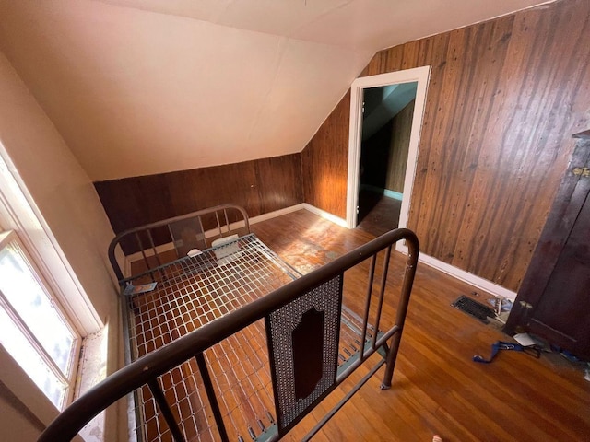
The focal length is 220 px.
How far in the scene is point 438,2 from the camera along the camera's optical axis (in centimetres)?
131

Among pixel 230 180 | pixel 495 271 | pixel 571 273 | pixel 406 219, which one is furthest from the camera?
pixel 230 180

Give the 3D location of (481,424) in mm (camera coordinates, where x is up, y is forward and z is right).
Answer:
(-1072, 1180, 980)

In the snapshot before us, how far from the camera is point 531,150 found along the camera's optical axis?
1.56 meters

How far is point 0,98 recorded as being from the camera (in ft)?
3.29

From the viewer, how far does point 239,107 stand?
7.06 feet

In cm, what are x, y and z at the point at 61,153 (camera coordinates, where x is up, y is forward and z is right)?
(49, 161, -168)

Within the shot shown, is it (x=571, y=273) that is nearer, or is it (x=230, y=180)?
(x=571, y=273)

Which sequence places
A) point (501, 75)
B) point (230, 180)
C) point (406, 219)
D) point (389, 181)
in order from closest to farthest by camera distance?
point (501, 75)
point (406, 219)
point (230, 180)
point (389, 181)

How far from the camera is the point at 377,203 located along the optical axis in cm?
398

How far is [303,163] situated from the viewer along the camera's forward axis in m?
3.74

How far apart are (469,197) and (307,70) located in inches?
72.0

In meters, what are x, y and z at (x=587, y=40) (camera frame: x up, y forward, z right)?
(1.01, 1.26, 1.64)

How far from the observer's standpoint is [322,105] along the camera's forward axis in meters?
2.71

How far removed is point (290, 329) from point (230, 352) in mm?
1092

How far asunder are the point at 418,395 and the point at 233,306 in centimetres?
136

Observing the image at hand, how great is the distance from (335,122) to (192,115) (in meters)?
1.75

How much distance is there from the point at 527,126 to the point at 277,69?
6.20 feet

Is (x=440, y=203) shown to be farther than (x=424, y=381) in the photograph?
Yes

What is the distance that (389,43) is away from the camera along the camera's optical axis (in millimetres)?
2025

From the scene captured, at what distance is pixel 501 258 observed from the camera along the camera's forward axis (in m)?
1.84

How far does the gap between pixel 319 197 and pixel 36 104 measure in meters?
3.04

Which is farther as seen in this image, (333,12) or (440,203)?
(440,203)
